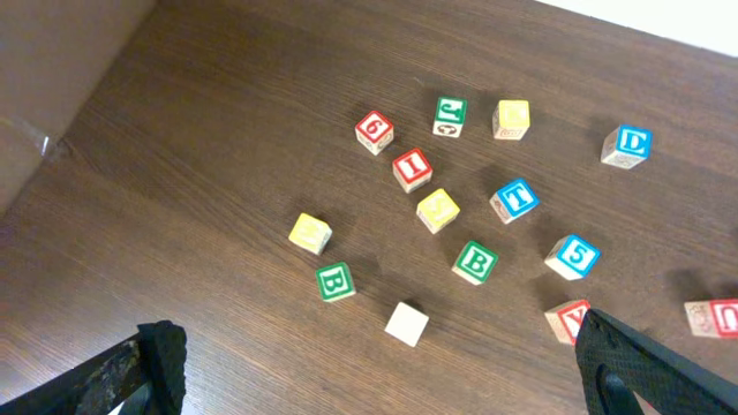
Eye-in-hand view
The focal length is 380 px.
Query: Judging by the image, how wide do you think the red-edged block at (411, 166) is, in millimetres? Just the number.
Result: 36
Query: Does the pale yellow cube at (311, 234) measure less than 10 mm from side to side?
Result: no
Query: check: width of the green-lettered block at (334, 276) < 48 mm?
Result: yes
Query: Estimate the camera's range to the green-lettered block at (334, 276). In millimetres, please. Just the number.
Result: 358
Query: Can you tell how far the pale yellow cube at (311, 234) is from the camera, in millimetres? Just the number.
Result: 371
